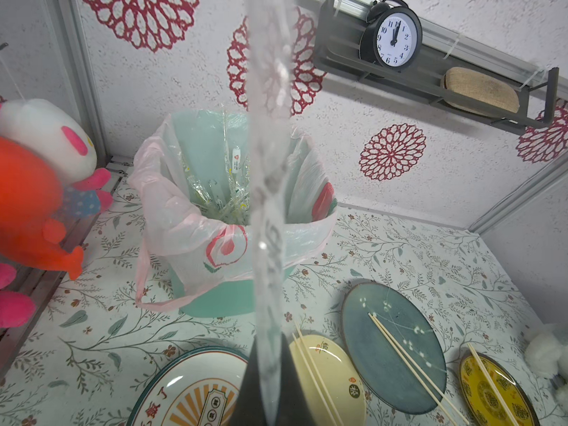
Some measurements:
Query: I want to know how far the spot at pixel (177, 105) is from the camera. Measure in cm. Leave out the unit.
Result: 53
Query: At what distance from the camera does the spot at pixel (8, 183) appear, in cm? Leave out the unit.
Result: 26
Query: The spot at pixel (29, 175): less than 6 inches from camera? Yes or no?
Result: no
